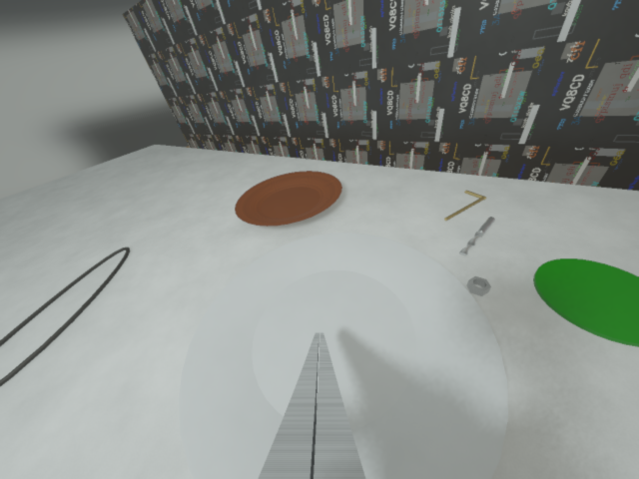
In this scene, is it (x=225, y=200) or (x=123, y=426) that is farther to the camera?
(x=225, y=200)

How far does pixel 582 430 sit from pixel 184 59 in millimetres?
1226

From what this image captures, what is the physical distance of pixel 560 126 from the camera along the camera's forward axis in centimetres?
40.1

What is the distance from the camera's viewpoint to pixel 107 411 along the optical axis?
0.19 m

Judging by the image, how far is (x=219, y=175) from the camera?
1.953 feet

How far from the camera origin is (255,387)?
0.598 feet

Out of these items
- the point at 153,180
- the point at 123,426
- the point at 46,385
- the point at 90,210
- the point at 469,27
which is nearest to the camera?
the point at 123,426

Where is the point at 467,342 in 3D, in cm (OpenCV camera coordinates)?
(11.4, 7.9, 17.5)

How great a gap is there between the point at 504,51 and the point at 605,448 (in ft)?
1.74

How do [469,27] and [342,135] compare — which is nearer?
[469,27]

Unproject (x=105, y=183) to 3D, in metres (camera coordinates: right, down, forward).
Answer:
(-0.661, -0.174, 0.703)

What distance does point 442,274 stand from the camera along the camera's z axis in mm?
223

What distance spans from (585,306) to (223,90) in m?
1.02

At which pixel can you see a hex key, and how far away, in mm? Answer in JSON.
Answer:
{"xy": [468, 206], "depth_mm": 320}

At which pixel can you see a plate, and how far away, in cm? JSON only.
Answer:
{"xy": [288, 198], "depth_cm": 42.6}

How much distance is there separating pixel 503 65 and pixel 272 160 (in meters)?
0.51

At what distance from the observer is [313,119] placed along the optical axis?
0.67 meters

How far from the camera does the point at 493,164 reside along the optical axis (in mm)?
489

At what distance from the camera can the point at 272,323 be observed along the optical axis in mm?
225

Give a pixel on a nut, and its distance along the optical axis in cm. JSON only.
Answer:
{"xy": [480, 283], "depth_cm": 22.4}

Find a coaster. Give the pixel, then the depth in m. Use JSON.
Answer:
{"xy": [592, 297], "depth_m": 0.195}
